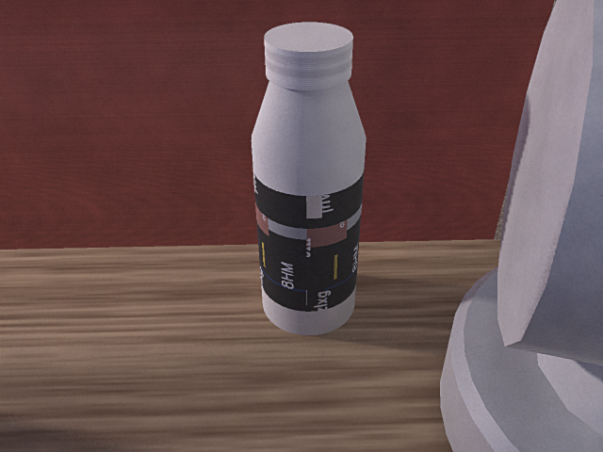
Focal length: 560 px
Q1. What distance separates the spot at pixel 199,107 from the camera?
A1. 59cm.

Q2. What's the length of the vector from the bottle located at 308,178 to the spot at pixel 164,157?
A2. 45cm.

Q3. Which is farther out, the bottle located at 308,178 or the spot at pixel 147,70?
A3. The spot at pixel 147,70.

